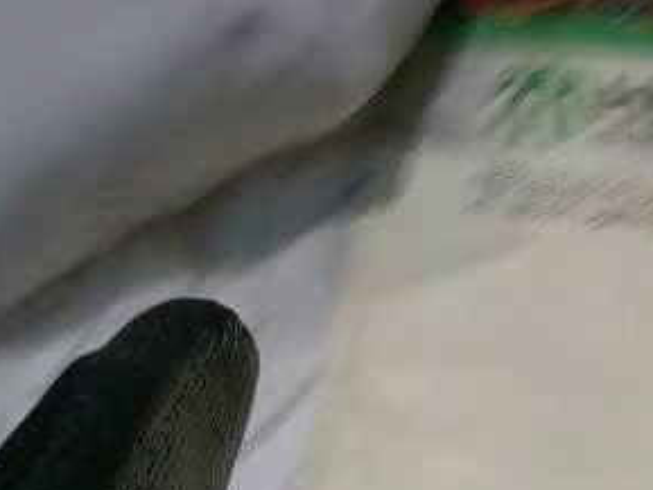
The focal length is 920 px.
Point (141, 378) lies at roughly 8.1 centimetres from the camera.
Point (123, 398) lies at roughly 7.8 centimetres from the camera.
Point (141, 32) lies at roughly 19.0 centimetres from the camera.
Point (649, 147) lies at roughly 21.1 centimetres from the camera.
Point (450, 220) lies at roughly 21.7 centimetres from the camera.
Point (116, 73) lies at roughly 18.4 centimetres from the camera.
